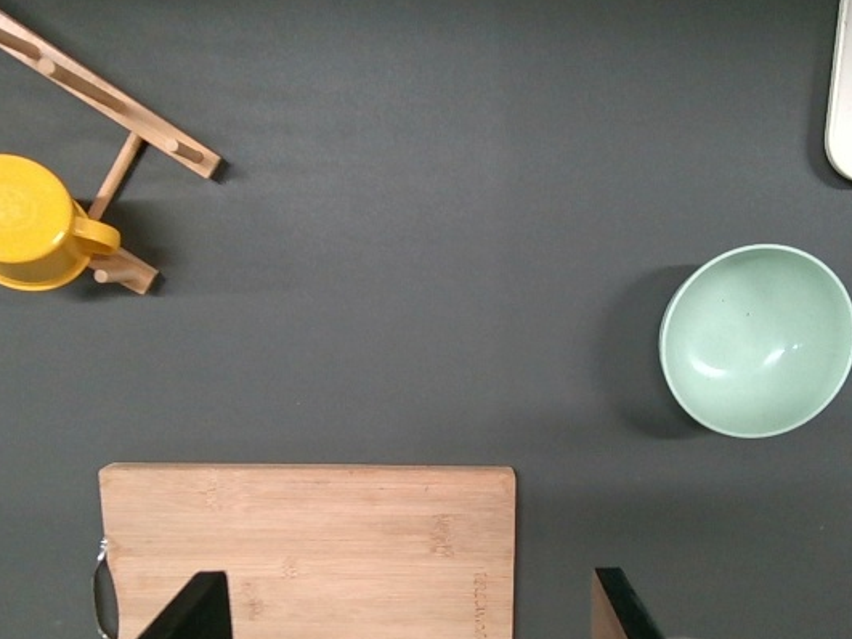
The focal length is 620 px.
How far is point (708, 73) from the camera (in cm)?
44.7
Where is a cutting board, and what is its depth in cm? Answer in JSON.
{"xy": [371, 572], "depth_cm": 50.0}
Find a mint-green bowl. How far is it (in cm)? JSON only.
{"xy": [759, 328], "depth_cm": 46.6}
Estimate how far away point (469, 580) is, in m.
0.499
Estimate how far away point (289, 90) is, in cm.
45.4
